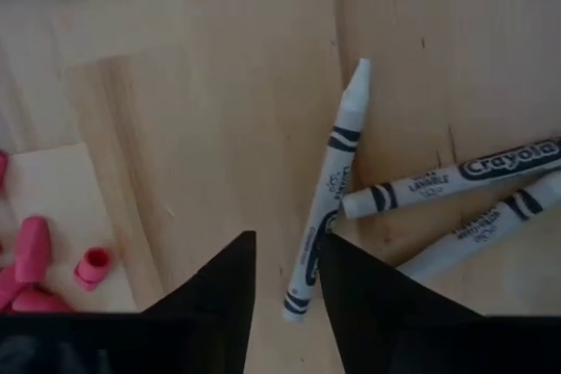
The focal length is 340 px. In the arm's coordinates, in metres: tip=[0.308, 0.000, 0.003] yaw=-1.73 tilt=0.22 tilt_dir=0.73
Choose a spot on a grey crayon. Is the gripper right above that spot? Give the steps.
Grey crayon: pixel (328, 187)
Going straight down, the gripper lands at: (293, 236)
Offset right in the image ≈ 0.011 m
Offset up in the image ≈ 0.020 m
Image right, in the arm's axes = (cos(yaw), sin(yaw)) = (cos(-1.73), sin(-1.73)) = (-0.159, -0.987)
Image up, in the arm's axes = (-sin(yaw), cos(yaw)) = (0.987, -0.159)
Move = offset right × image right + offset up × image up = 0.011 × (-0.159, -0.987) + 0.020 × (0.987, -0.159) = (0.018, -0.014) m
Target = tip + move = (0.308, 0.000) + (0.018, -0.014) = (0.326, -0.014) m
Length of the move = √(0.018² + (-0.014)²) = 0.023 m
Lined up (within 0.02 m)? 0.023 ≥ 0.02, so no
